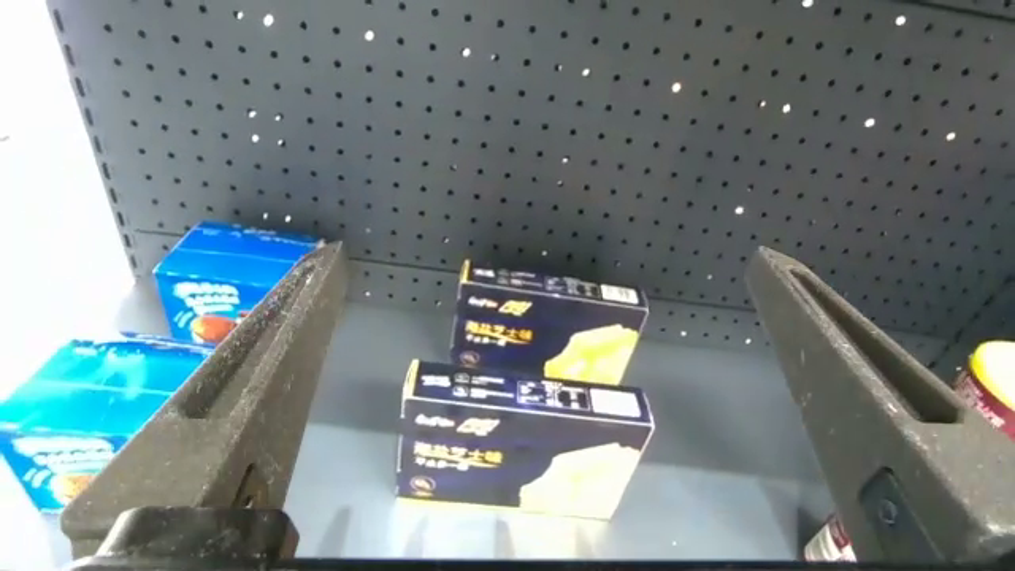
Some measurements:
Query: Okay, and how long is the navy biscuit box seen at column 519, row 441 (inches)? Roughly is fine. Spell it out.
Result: Seven inches
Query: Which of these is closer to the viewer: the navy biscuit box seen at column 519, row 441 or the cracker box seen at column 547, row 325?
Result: The navy biscuit box
